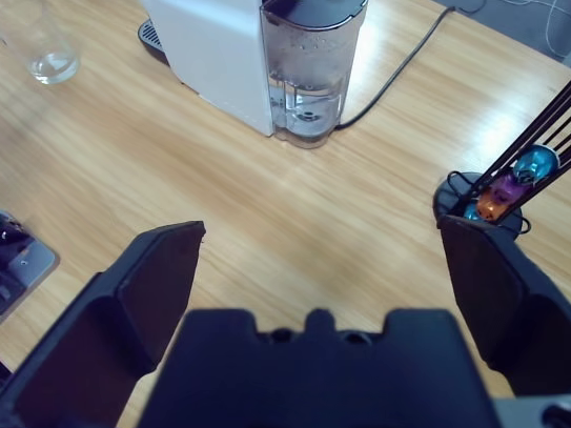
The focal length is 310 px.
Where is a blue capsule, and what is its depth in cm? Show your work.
Pixel: (538, 162)
Endpoints: (526, 150), (542, 177)
Span in pixels = sqrt((542 - 526)**2 + (177 - 150)**2) = 31 px
Physical span ~ 2.7 cm
Distance from the camera = focal length * physical span / span in pixels = 310 * 2.7 / 31 = 27.0 cm
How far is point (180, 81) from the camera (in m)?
0.45
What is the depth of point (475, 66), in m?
0.50
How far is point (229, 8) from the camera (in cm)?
28.7
